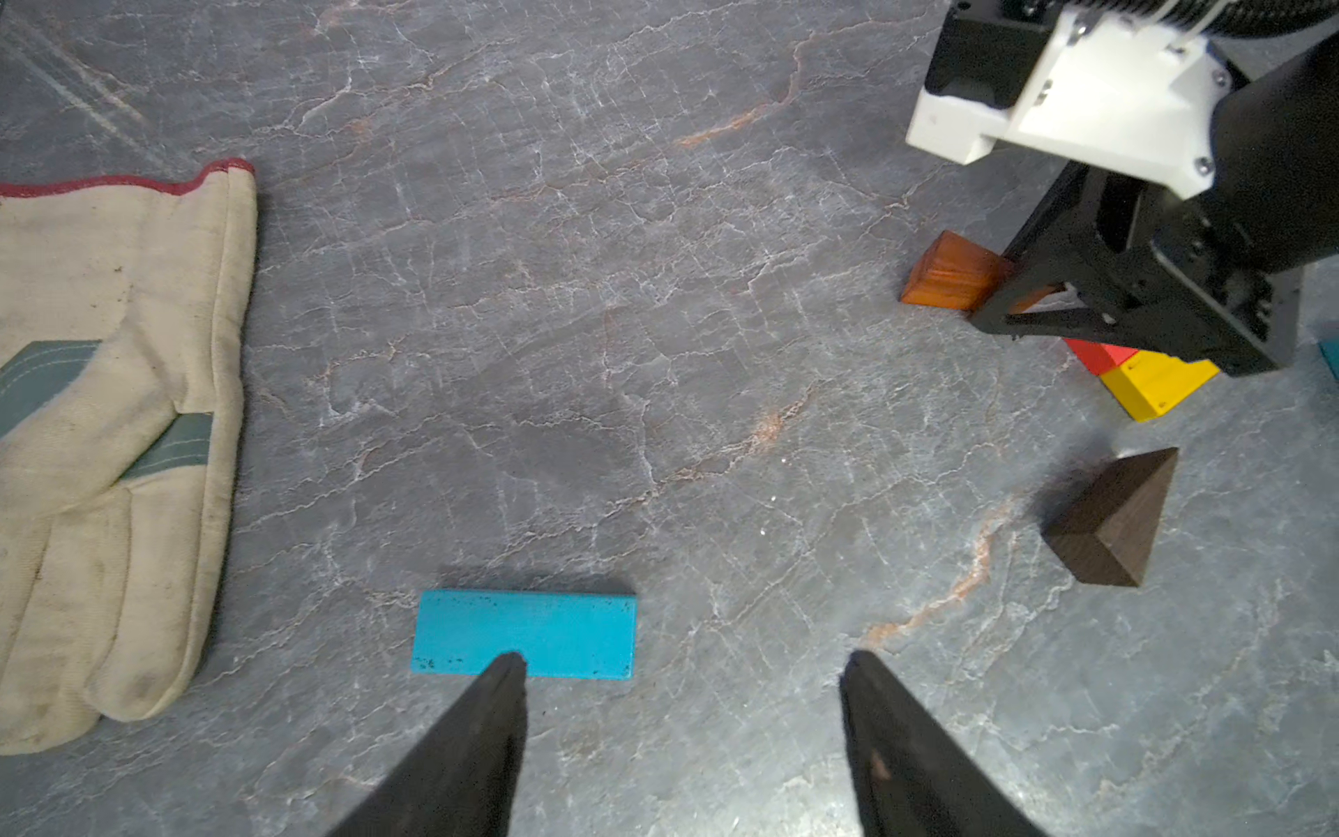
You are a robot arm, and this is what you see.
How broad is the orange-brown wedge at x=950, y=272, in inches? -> My estimate is 1.5 inches.
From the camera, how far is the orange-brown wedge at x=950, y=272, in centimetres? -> 23.2 centimetres or so.
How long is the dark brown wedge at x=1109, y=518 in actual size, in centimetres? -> I'd say 6.2 centimetres.
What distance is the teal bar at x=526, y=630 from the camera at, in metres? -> 0.195 metres from the camera.
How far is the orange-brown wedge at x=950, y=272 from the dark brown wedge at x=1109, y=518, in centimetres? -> 12.2 centimetres or so.
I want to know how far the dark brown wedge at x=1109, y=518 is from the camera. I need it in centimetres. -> Roughly 20.0 centimetres.
